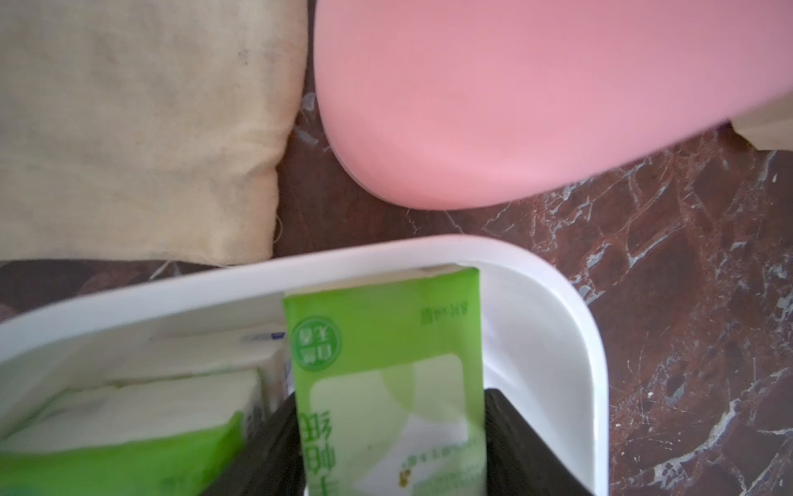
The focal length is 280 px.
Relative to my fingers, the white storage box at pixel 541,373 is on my right.
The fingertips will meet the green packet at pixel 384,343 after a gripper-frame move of 0.3 cm to the left, 3.9 cm up and 1.2 cm back.
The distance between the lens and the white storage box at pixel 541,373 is 9.4 cm.
